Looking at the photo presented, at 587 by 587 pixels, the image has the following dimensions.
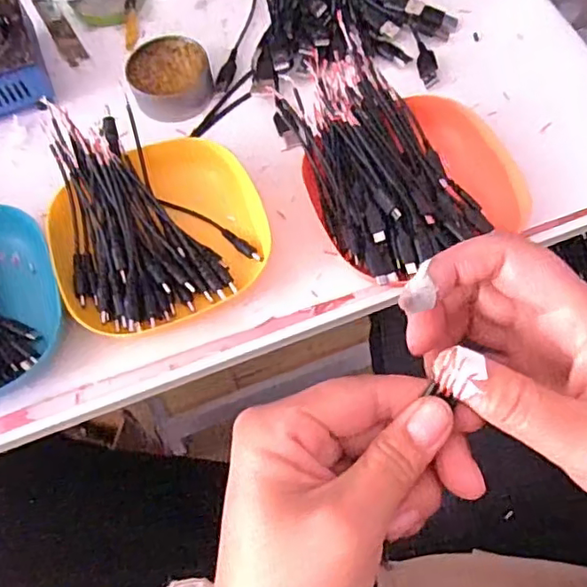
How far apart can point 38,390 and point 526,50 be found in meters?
0.448

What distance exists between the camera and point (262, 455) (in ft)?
0.665

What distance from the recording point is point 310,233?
423 millimetres

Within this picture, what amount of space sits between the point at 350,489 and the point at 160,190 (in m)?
0.287

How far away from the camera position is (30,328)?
15.62 inches

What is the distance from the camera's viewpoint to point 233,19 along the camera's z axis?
52.0 centimetres

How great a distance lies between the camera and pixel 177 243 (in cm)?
40.7

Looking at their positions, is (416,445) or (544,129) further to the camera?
(544,129)

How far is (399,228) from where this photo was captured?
37.7 cm

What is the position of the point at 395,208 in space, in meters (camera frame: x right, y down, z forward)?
(0.064, -0.053, 0.376)

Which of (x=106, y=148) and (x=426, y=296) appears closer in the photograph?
(x=426, y=296)

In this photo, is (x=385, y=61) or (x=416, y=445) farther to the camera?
(x=385, y=61)

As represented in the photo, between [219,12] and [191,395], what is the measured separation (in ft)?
1.673

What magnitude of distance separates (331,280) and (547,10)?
31.1cm

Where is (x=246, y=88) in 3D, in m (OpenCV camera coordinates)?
(-0.037, -0.163, 0.481)

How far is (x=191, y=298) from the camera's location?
393 millimetres

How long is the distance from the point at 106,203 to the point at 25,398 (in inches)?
5.42

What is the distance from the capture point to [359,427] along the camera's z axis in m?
0.215

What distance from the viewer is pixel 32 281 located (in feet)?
1.368

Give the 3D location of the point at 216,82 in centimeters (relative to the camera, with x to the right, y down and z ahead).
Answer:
(-6.1, -16.9, 48.4)

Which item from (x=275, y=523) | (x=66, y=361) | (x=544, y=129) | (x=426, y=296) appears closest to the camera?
(x=275, y=523)

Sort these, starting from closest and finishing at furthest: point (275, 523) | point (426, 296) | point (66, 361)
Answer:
point (275, 523), point (426, 296), point (66, 361)

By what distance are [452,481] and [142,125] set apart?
0.369 meters
